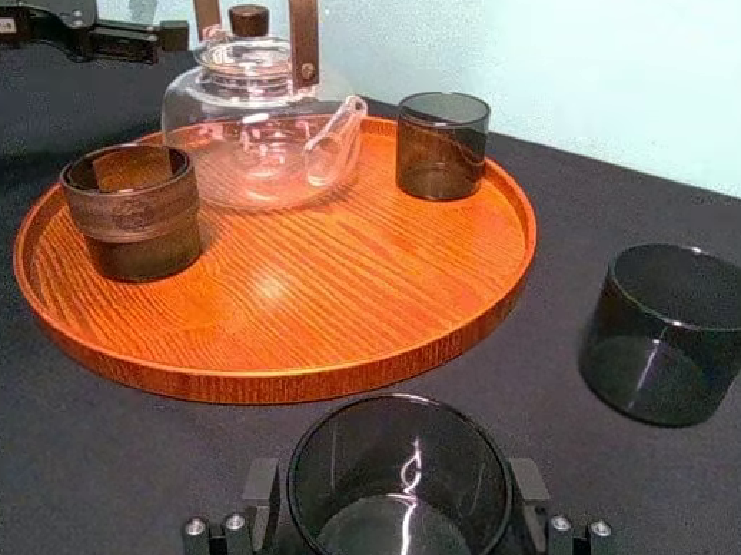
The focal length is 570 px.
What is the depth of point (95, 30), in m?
0.346
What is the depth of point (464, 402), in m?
0.265
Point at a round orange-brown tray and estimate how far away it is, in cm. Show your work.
Position in the image: (349, 293)
Opposite edges: (42, 323), (534, 219)
Size in the image = sqrt((534 - 42)^2 + (323 - 219)^2) = 503 px
Actual size: about 29.3 cm
Depth = focal length * actual size / size in the image = 570 * 29.3 / 503 = 33.2 cm
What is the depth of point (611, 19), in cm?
44.3
